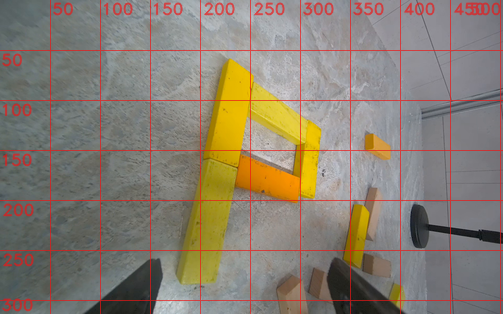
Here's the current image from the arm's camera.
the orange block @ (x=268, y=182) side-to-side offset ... Right by 0.9 inches.
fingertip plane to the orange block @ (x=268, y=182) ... 3.3 inches.
